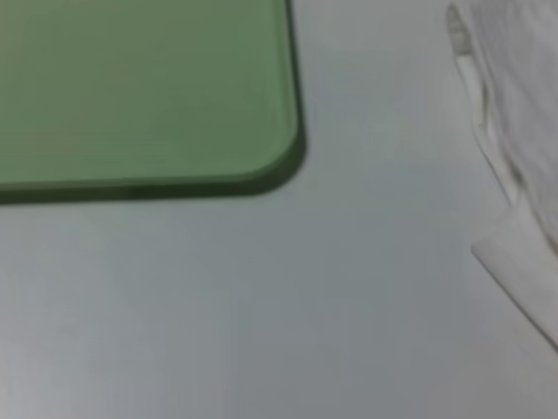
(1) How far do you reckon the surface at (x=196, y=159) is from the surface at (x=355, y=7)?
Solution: Around 13.8 cm.
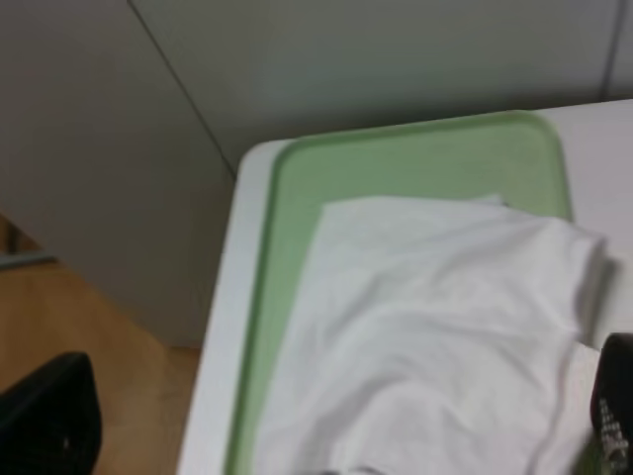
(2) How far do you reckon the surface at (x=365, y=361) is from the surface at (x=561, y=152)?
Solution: Around 25.7 cm.
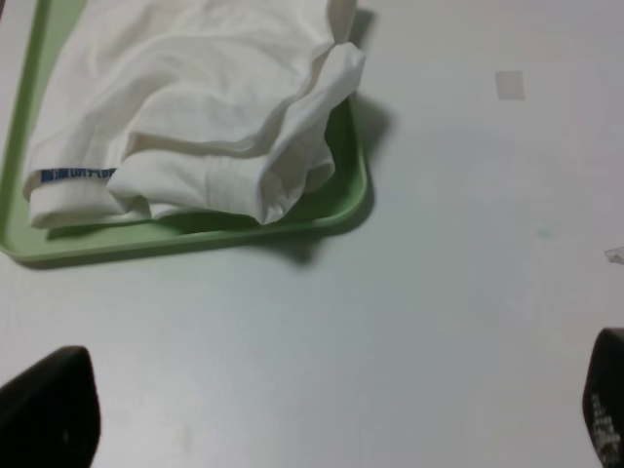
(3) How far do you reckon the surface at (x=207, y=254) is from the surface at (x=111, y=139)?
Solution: Around 9.7 cm.
